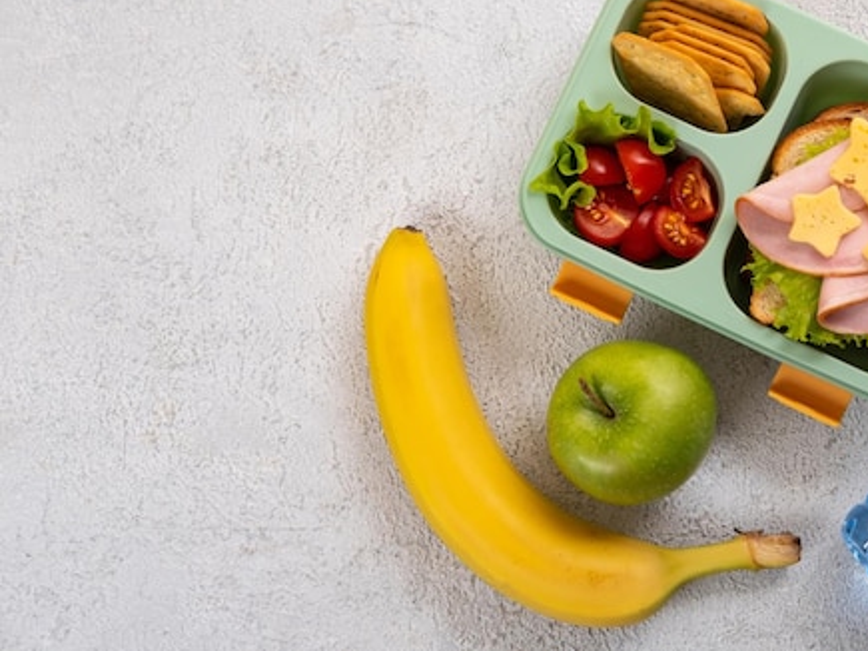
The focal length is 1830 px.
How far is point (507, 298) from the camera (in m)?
0.88
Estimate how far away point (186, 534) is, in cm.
88.5
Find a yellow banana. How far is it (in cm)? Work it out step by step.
Pixel: (489, 480)
Edges: (366, 292), (649, 612)
Apparent size = sqrt((649 - 366)**2 + (612 - 292)**2) = 427 px
Real size ~ 19.6 cm
Depth = focal length * real size / apparent size = 1830 * 19.6 / 427 = 84.0 cm
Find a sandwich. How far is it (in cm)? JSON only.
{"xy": [859, 228], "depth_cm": 78.1}
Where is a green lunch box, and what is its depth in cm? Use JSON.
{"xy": [745, 162], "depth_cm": 80.0}
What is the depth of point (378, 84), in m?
0.89
